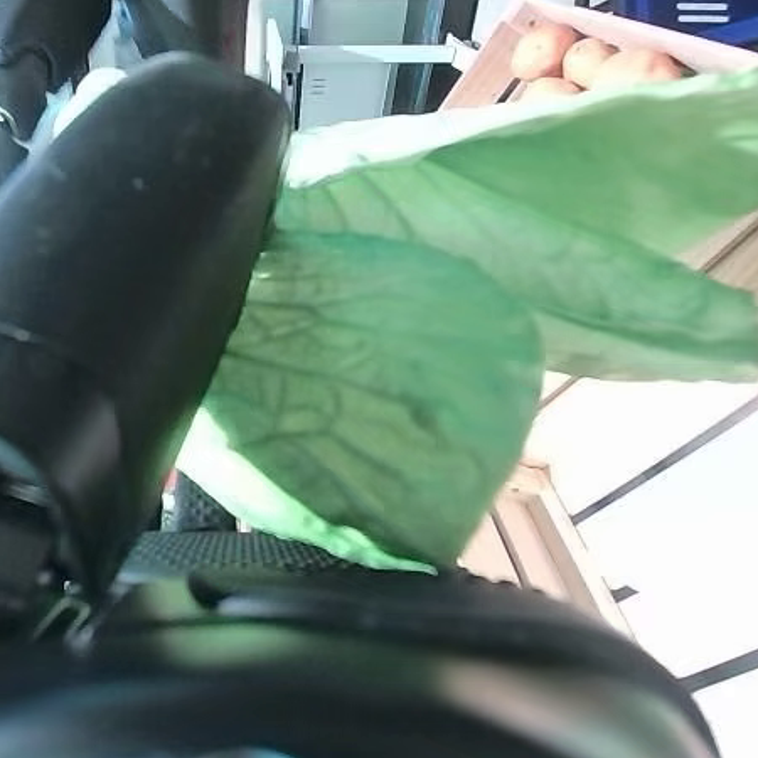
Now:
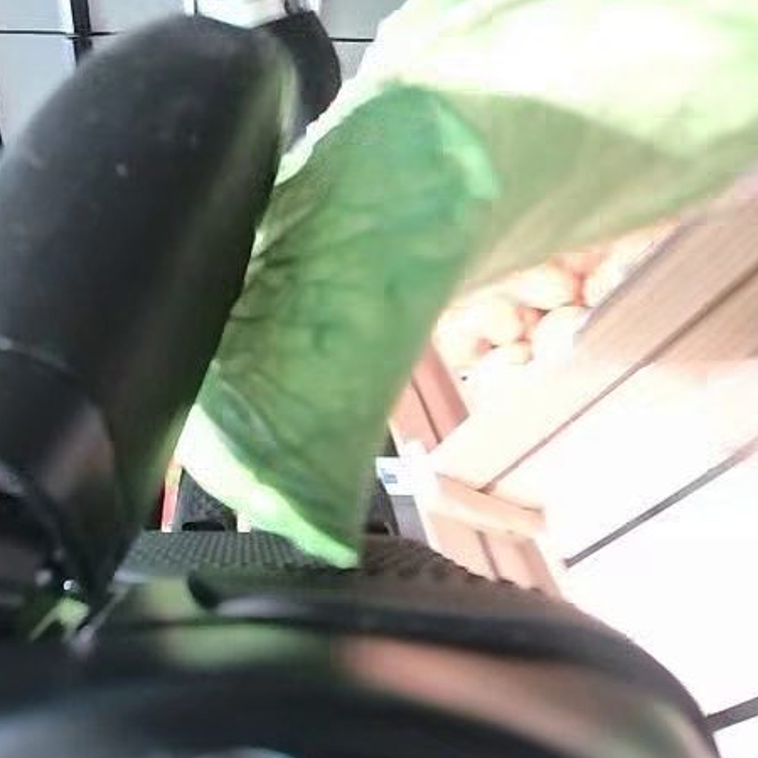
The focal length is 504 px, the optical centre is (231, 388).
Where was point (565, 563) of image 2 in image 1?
[570, 520]
